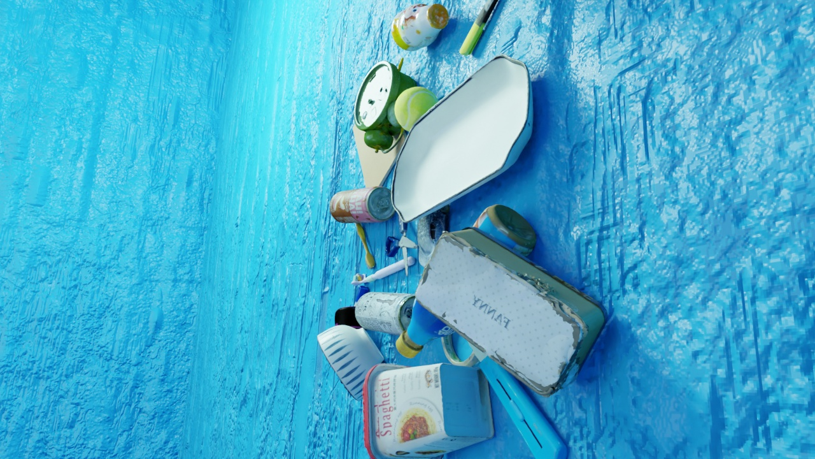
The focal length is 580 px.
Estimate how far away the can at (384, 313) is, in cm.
82.3
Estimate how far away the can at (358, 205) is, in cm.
97.6
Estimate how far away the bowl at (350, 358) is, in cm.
88.0
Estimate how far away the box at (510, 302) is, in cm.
55.1
